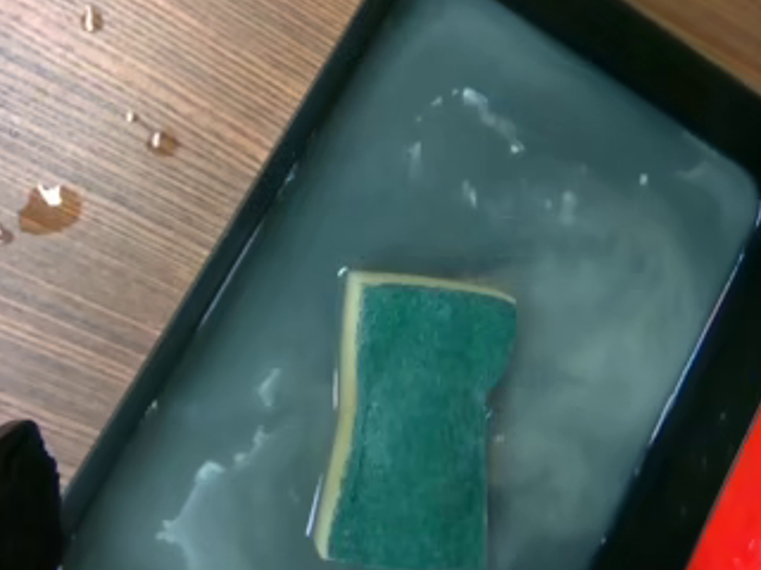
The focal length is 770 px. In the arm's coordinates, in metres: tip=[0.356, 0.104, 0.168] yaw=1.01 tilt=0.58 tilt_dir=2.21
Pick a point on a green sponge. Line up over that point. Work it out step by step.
Green sponge: at (426, 340)
Going straight down, the gripper lands at: (320, 324)
Gap right in the picture: about 0.032 m
Gap up in the picture: about -0.002 m
Picture right, in the arm's axes = (cos(yaw), sin(yaw)) = (cos(1.01), sin(1.01)) = (0.532, 0.847)
Picture up, in the arm's axes = (-sin(yaw), cos(yaw)) = (-0.847, 0.532)
Move = gap right * picture right + gap up * picture up = 0.032 * (0.532, 0.847) + (-0.002) * (-0.847, 0.532) = (0.019, 0.026) m
Target = tip + move = (0.356, 0.104) + (0.019, 0.026) = (0.375, 0.130) m
Length of the move = sqrt(0.019^2 + 0.026^2) = 0.032 m
Lined up already (within 0.02 m)? 0.032 >= 0.02, so no
